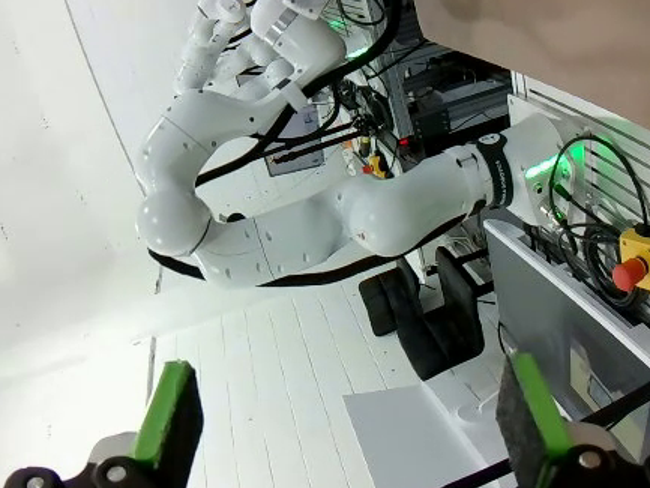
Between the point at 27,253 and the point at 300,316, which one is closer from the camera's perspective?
the point at 300,316

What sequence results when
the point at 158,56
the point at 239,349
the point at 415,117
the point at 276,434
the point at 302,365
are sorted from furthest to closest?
the point at 158,56
the point at 239,349
the point at 302,365
the point at 276,434
the point at 415,117

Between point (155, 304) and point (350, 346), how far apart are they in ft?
5.848

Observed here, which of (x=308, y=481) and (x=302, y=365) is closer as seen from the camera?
(x=308, y=481)

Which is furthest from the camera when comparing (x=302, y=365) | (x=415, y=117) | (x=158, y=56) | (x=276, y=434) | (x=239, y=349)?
(x=158, y=56)

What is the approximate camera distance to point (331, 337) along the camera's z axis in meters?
3.266

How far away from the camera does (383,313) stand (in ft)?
9.281

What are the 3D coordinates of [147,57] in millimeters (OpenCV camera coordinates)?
(-1595, -1657, 4486)

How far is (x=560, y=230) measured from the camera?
89.9 cm

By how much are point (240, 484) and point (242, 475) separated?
5.5 centimetres

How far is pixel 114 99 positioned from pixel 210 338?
2.436 m

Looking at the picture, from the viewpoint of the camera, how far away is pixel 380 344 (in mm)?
3128

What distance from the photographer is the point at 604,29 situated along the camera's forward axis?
1.493 ft

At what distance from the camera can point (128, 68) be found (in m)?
4.453

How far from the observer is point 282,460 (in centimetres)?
255.7

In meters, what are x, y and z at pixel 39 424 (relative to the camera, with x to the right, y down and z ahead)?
(-1.933, 1.239, 3.198)

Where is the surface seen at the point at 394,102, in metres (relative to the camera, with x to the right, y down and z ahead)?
(0.244, -0.498, 1.859)

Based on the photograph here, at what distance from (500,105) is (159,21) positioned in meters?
3.486

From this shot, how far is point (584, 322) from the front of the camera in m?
0.860

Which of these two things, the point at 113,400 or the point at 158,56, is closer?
the point at 113,400

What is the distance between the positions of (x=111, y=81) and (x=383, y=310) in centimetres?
327.4

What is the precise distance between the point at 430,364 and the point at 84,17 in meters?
4.032

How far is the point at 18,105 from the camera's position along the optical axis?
4.173 m
